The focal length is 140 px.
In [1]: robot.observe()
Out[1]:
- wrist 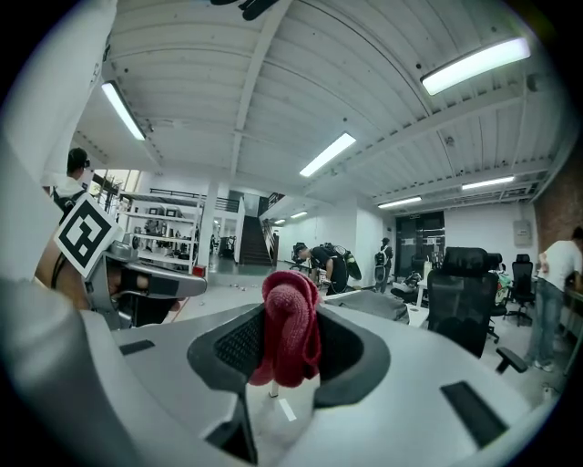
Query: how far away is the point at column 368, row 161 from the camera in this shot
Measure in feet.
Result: 6.7 ft
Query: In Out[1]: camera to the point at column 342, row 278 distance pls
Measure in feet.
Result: 5.9 ft
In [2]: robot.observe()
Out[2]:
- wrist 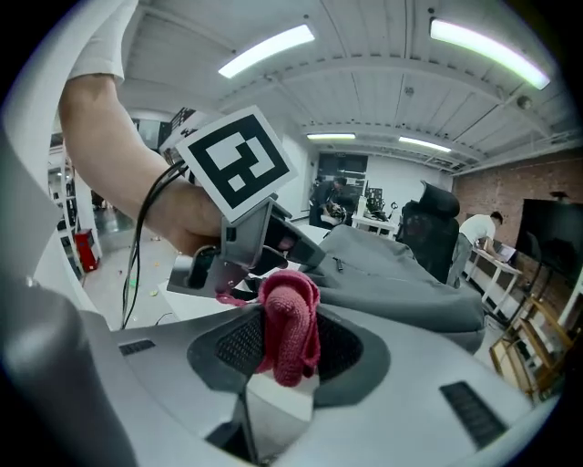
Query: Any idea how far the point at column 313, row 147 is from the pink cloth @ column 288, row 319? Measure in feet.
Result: 17.9 ft
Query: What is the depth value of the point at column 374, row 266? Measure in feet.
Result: 1.0 ft
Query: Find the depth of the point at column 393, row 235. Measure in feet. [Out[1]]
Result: 14.8 ft
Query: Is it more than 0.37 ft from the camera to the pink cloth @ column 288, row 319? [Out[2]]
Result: no
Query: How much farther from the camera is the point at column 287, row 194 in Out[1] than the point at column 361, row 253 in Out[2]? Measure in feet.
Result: 11.3 ft
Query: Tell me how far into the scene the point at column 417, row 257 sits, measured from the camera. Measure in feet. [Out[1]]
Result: 7.7 ft
